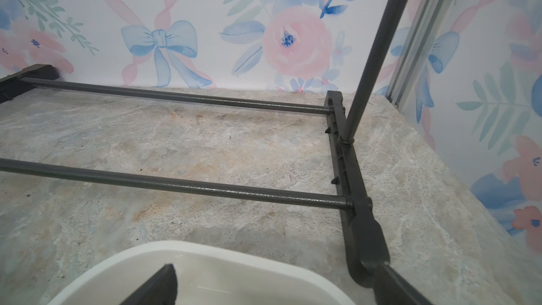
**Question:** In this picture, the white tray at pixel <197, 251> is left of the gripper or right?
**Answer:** left

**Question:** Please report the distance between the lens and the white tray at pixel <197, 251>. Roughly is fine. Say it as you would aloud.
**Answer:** five inches

